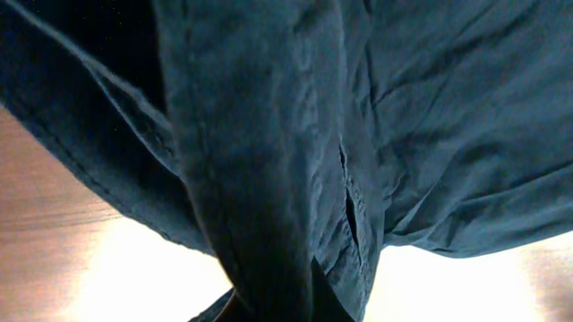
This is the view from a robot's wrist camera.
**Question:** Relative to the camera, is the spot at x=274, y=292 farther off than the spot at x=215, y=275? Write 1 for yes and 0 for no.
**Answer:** 0

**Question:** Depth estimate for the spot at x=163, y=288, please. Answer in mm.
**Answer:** About 309 millimeters.

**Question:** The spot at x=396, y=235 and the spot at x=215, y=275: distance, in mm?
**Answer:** About 190 millimeters.

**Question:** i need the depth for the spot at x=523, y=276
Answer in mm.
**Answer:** About 320 millimeters.

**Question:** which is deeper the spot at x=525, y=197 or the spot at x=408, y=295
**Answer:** The spot at x=408, y=295.

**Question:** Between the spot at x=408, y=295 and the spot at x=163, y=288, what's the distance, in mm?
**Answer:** About 270 millimeters.

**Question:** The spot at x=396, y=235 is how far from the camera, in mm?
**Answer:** About 283 millimeters.

